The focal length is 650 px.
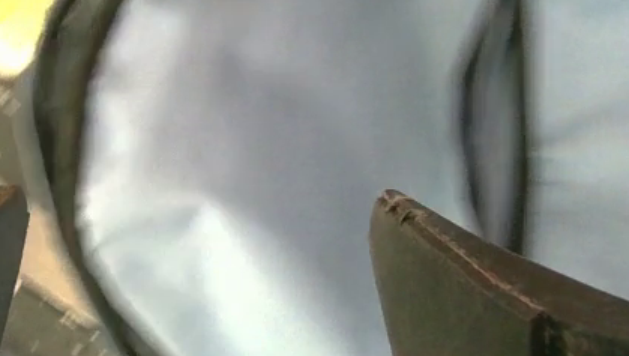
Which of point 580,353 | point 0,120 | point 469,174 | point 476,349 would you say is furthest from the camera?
point 0,120

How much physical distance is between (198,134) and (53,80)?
7.7cm

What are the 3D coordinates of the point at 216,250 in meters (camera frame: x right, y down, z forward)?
(-0.042, 0.030, 0.274)

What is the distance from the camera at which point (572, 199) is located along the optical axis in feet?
0.94

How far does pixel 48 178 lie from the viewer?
288 millimetres

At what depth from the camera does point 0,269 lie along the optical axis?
12.5cm

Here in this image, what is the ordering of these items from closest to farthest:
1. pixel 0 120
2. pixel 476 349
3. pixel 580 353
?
pixel 580 353
pixel 476 349
pixel 0 120

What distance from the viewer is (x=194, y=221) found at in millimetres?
267

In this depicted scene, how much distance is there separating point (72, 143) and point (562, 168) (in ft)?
0.69

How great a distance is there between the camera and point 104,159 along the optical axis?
0.27 meters

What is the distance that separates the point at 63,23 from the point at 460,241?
22.6 centimetres

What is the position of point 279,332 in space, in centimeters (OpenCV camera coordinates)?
(-1.7, 6.9, 30.0)

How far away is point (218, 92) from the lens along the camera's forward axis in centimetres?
27.3

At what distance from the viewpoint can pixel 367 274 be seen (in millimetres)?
300

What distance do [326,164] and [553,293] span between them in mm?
201

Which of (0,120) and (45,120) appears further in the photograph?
(0,120)

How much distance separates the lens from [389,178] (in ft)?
0.99

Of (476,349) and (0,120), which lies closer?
(476,349)

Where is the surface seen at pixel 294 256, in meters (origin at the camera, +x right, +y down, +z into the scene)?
(-0.009, 0.033, 0.280)

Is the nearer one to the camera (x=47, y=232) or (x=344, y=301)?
(x=344, y=301)

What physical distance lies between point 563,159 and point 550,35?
0.171 ft

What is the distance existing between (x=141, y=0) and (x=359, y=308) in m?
0.17

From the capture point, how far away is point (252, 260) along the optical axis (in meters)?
0.28
